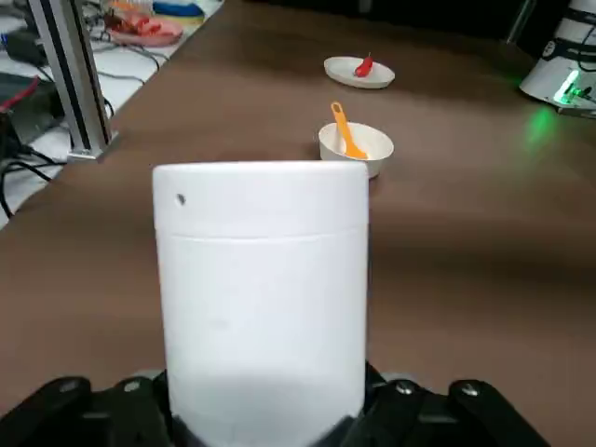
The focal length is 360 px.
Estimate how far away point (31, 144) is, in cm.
52.8
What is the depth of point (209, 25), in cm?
110.4
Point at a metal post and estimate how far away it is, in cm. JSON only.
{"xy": [70, 84], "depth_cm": 46.2}
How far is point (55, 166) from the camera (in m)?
0.499
